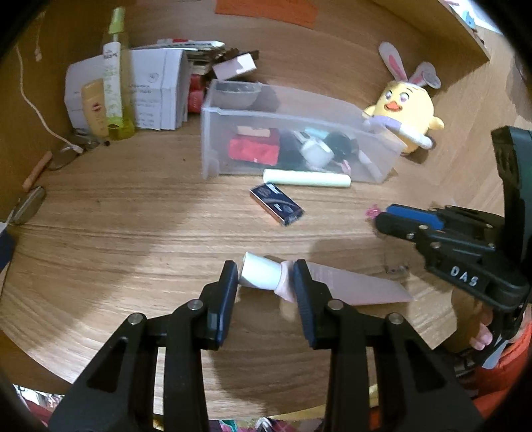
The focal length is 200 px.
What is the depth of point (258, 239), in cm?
16.7
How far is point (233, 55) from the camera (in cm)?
27.1
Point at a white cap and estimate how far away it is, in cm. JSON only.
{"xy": [261, 272], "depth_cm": 11.3}
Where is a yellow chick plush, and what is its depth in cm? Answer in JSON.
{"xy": [403, 108], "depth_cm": 31.4}
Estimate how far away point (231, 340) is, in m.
0.108
